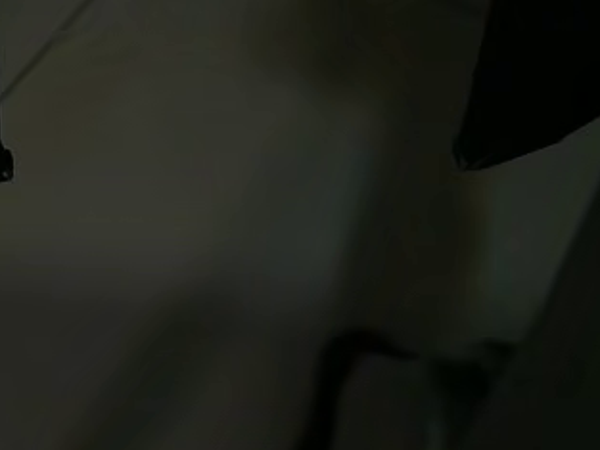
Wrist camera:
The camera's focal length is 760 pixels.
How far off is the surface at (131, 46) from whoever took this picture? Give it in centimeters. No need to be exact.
The depth is 68cm.
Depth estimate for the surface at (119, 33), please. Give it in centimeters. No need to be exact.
That's 69cm.
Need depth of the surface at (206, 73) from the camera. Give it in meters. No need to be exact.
0.67m from the camera.
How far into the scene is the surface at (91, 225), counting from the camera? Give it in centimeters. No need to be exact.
62cm.
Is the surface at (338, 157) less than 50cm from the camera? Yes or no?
No.
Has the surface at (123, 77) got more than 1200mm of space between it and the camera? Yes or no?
No.
